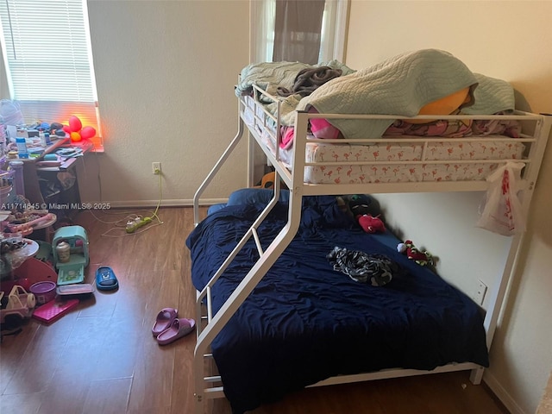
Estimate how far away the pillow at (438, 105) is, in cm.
148.3
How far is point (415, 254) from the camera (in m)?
2.299
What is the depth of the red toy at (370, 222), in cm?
268.0
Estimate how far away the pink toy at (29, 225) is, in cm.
253.1
